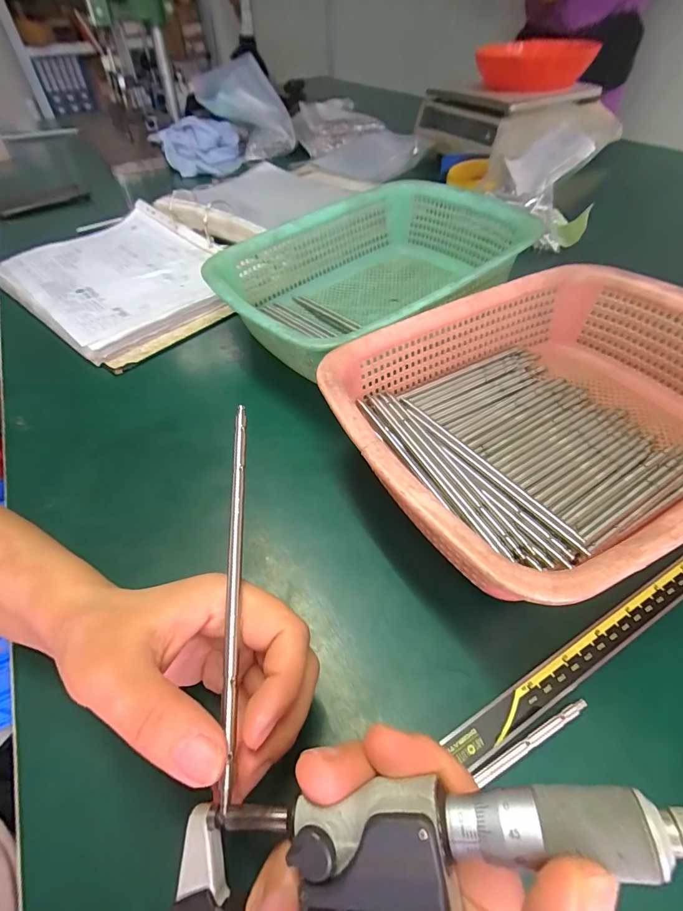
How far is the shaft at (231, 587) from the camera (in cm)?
17.5
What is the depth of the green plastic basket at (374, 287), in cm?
42.8
